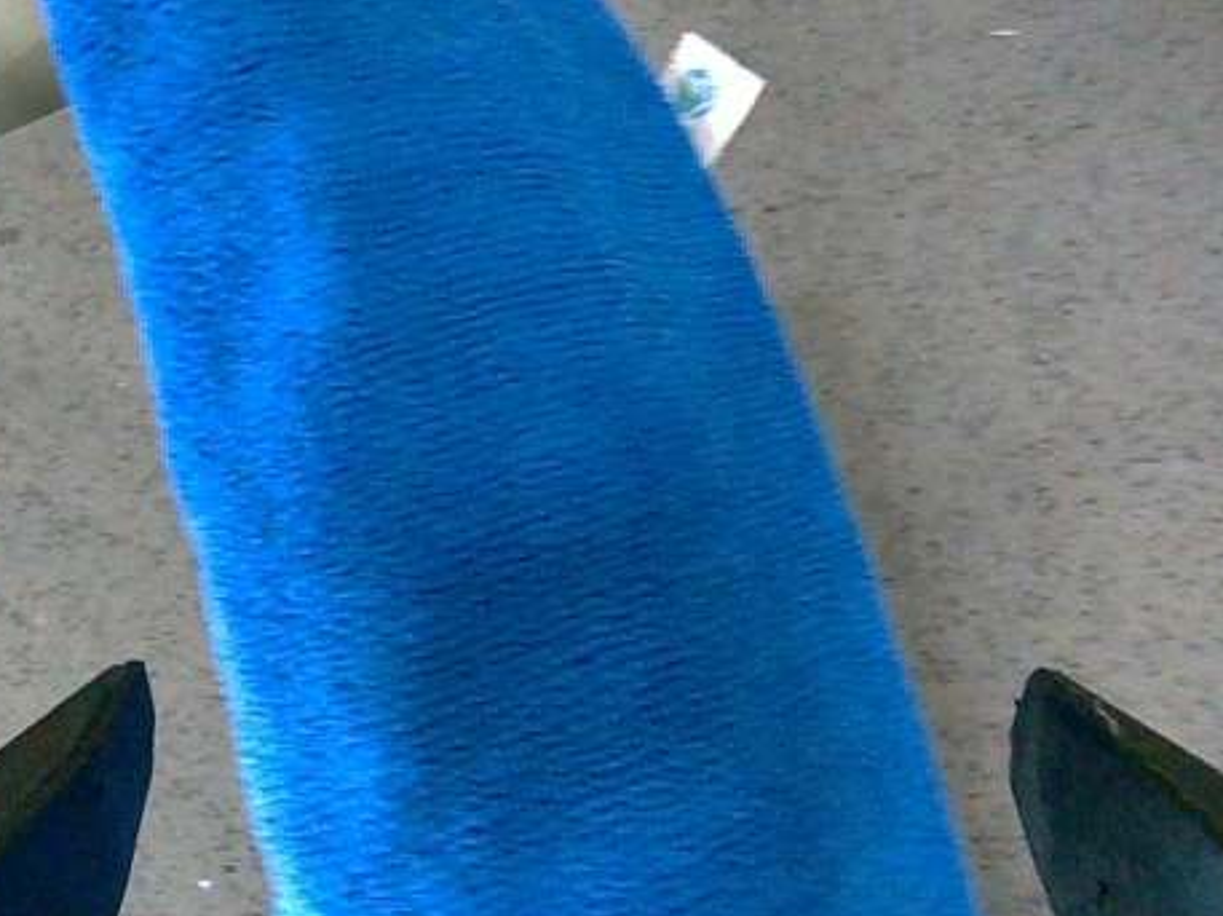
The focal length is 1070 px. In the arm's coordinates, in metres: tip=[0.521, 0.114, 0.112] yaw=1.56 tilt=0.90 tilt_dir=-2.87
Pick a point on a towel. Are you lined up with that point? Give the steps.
Towel: at (504, 547)
Going straight down, the gripper lands at: (635, 744)
Offset right in the picture ≈ -0.015 m
Offset up in the picture ≈ 0.024 m
Picture right, in the arm's axes = (cos(yaw), sin(yaw)) = (cos(1.56), sin(1.56)) = (0.011, 1.000)
Picture up, in the arm's axes = (-sin(yaw), cos(yaw)) = (-1.000, 0.011)
Move = offset right × picture right + offset up × picture up = -0.015 × (0.011, 1.000) + 0.024 × (-1.000, 0.011) = (-0.024, -0.015) m
New position = tip + move = (0.521, 0.114) + (-0.024, -0.015) = (0.497, 0.099) m
Distance to move = √((-0.024)² + (-0.015)²) = 0.028 m
Lined up (within 0.02 m)? 0.028 ≥ 0.02, so no
